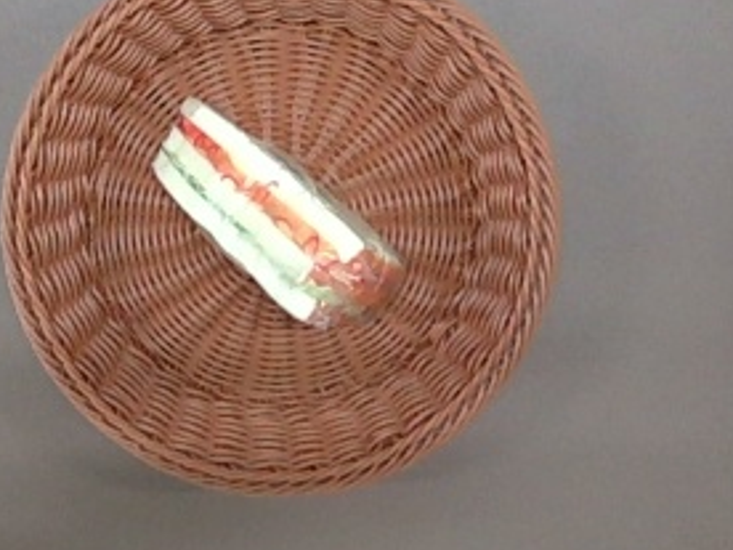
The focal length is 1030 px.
What's the minimum gripper opening that fits around the basket? Measure in centimetres.
28.8 centimetres.
